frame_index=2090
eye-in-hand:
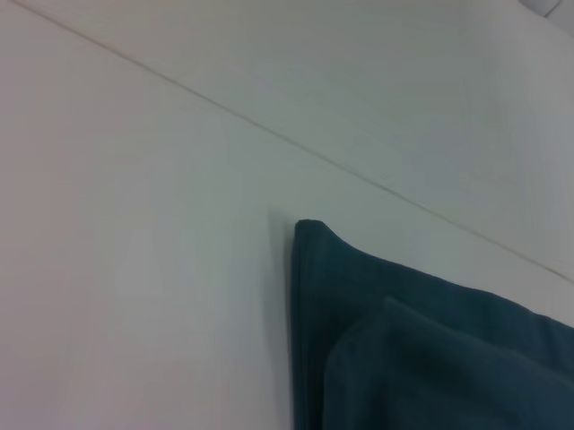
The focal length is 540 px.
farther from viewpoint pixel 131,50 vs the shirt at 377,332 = Pixel 131,50
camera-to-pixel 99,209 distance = 0.212 meters
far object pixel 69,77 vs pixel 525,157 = Pixel 525,157
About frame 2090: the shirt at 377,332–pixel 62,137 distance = 0.155 meters
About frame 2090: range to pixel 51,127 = 0.223 meters
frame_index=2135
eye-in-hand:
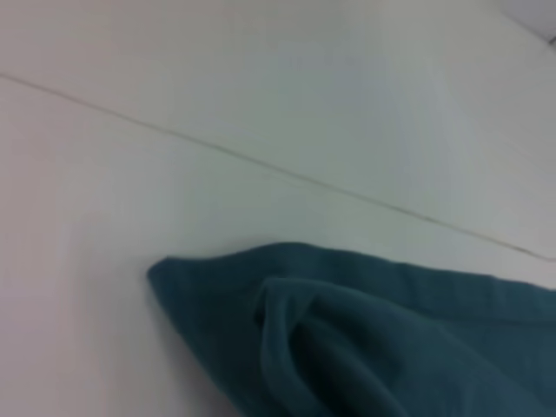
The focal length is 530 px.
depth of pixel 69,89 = 0.275 meters
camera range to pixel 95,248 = 0.229 meters
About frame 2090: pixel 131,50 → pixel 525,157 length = 0.348 meters
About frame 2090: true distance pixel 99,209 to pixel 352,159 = 0.166 meters
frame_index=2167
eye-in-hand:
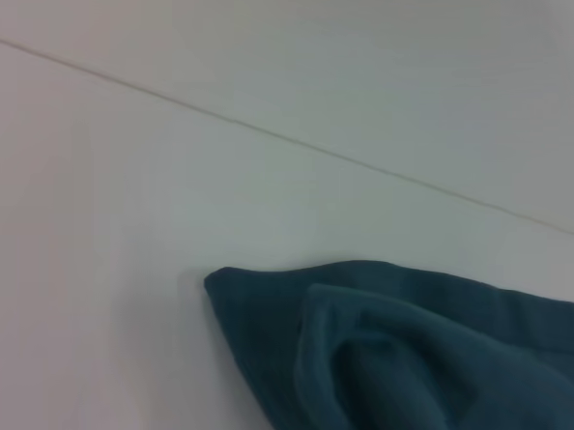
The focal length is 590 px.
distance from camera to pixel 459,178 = 0.378 meters
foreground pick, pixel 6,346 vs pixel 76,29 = Pixel 6,346
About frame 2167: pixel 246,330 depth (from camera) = 0.248 meters
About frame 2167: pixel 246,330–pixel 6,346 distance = 0.090 meters
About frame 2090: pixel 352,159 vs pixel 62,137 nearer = Pixel 62,137
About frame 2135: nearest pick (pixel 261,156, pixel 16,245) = Pixel 16,245
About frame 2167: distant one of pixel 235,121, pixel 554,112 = Pixel 554,112
